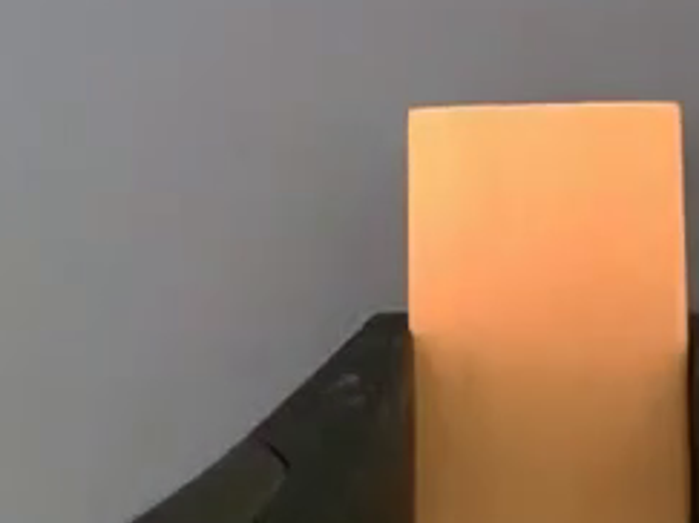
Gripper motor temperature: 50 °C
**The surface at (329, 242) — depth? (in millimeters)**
about 122mm

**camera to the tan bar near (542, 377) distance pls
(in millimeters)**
about 92mm

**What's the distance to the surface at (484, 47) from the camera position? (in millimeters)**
about 118mm

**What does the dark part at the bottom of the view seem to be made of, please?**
Black plastic, it seems

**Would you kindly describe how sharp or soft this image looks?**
The image looks rather soft and low in detail, with some blurring and compression.

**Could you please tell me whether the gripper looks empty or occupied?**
The gripper looks occupied, with an orange-tan rectangular block in front of its dark body.

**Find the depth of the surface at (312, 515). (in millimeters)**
about 65mm

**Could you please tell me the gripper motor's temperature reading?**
50 °C

